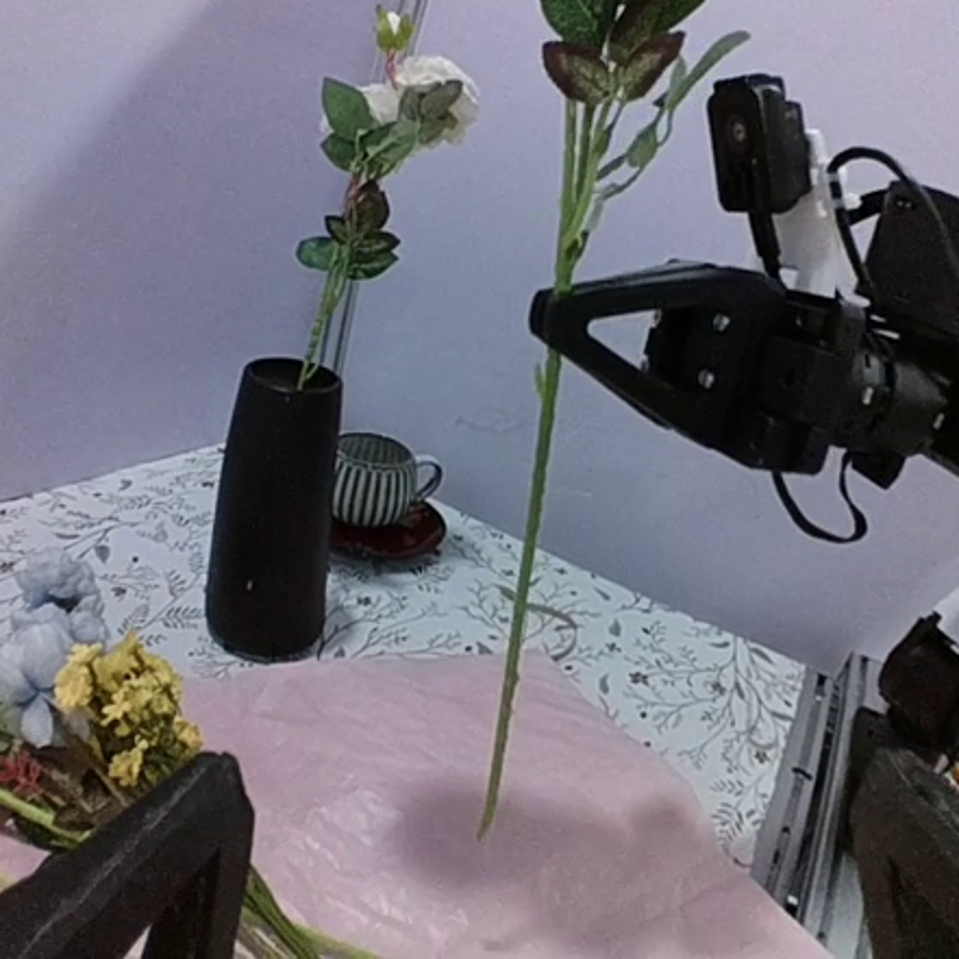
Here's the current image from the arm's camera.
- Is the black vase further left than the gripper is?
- Yes
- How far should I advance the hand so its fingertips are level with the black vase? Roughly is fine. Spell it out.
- Thirty-four centimetres
